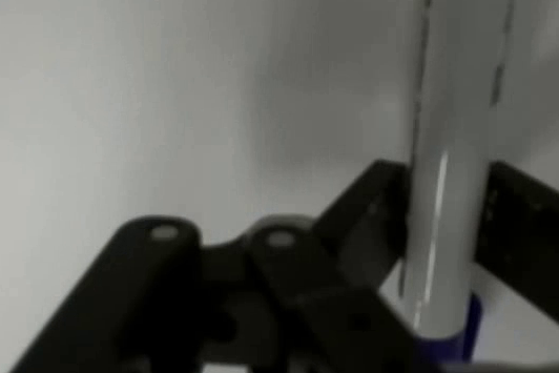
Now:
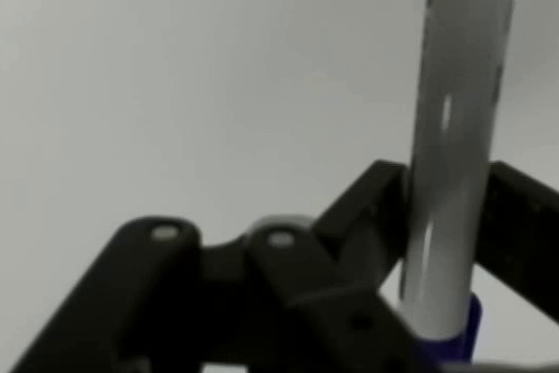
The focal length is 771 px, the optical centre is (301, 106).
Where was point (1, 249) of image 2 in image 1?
out of view
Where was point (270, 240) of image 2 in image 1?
on the gripper
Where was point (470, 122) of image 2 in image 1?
moved
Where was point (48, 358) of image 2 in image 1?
on the gripper
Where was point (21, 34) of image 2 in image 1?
out of view
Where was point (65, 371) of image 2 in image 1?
on the gripper
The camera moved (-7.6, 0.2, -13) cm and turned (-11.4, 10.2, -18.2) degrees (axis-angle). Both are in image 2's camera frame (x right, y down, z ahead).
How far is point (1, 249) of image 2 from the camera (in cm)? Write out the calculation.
In image 1: out of view, so can't triangulate
Estimated depth ≈ 42.7 cm
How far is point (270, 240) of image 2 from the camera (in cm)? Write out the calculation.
In image 1: it moves with the camera, so can't triangulate
Estimated depth ≈ 12.1 cm
